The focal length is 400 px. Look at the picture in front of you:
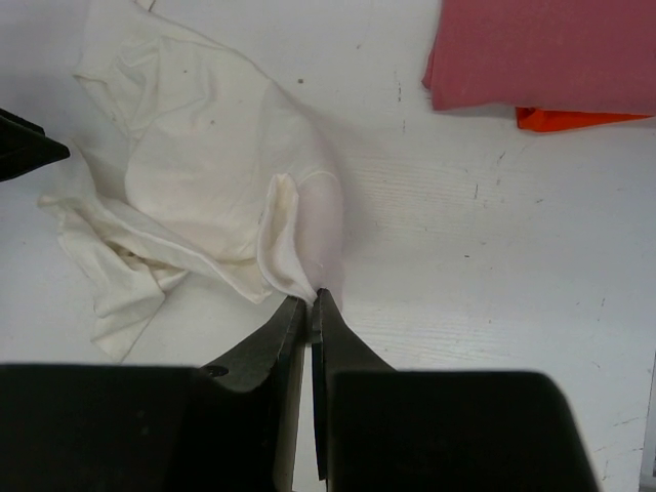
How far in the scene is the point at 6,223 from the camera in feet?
1.752

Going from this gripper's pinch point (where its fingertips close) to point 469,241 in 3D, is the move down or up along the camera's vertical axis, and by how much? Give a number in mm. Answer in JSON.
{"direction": "up", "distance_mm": 28}

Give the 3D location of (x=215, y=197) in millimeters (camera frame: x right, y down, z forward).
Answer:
(-125, -61, 447)

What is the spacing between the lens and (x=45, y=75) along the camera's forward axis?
512mm

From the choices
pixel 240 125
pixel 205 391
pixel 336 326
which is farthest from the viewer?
pixel 240 125

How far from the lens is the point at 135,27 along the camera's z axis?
48.5 centimetres

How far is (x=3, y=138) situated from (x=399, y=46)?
16.23 inches

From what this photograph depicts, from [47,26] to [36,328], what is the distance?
1.292 ft

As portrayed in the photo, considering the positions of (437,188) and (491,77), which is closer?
(491,77)

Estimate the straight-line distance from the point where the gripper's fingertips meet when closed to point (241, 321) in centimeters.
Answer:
35.0

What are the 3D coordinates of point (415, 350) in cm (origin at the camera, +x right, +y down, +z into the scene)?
(9.6, 10.8, 44.3)

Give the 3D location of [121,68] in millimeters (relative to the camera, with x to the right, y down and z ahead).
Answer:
(-256, -227, 491)

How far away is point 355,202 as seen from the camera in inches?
17.64

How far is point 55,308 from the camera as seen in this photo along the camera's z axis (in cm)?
52.6

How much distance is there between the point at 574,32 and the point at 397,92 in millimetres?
167

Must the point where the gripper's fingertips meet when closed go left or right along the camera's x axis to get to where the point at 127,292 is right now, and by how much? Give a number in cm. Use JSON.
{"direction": "left", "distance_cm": 21.4}

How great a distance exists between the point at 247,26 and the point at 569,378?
525 mm

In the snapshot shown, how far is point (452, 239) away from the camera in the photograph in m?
0.431

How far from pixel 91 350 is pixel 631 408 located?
631 mm

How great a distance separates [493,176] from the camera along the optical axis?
42.0 cm

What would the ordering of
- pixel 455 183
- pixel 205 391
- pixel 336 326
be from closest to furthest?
pixel 205 391 → pixel 336 326 → pixel 455 183

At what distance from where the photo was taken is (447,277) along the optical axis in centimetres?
43.3

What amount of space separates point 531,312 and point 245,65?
1.376 feet

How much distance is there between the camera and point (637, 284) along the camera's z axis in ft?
1.312

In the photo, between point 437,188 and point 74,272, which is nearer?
point 437,188

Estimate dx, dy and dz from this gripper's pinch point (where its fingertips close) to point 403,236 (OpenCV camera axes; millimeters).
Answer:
(88, -34, 290)

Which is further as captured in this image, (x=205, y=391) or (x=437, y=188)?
(x=437, y=188)
